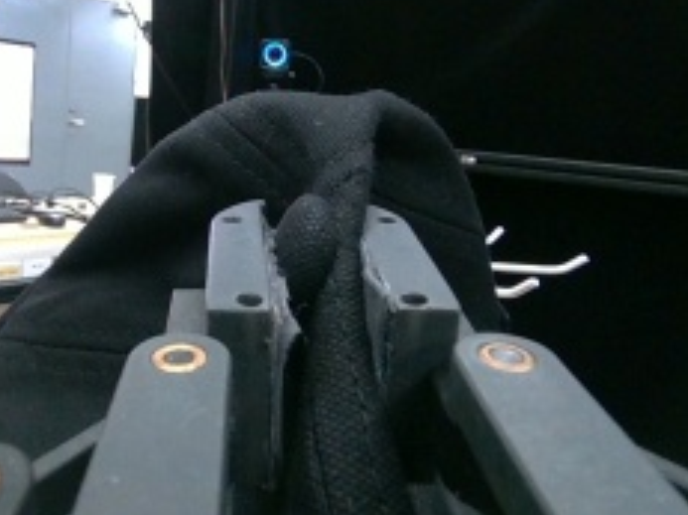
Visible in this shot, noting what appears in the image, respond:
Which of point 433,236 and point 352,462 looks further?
point 433,236

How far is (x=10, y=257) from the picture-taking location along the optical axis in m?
1.33

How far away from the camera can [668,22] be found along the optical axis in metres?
1.10

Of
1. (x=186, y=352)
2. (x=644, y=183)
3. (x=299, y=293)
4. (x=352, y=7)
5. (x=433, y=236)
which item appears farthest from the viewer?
(x=352, y=7)

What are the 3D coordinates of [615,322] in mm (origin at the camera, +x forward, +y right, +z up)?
(1210, 457, -110)

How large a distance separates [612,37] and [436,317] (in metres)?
1.20

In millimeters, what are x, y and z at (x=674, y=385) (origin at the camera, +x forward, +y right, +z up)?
(1174, 532, -207)

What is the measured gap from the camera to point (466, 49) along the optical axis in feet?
4.21

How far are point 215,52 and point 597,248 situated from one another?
930 millimetres

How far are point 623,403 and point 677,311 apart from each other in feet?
0.61

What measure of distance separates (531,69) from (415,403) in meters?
1.23

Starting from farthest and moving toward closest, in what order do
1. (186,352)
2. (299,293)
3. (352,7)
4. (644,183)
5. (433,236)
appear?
(352,7) > (644,183) > (433,236) > (299,293) > (186,352)

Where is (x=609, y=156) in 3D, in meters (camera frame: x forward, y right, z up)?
(1.184, 0.445, 0.176)

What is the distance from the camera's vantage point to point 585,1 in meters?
1.16

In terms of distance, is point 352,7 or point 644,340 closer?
point 644,340

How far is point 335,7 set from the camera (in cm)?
142.4

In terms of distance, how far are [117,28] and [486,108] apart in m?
4.38

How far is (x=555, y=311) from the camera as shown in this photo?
1261mm

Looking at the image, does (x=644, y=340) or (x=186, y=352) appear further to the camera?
(x=644, y=340)

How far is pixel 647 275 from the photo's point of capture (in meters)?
1.17

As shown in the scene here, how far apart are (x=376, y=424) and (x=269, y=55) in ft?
5.01

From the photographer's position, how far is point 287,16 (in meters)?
1.50

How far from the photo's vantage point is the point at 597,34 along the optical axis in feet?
3.80
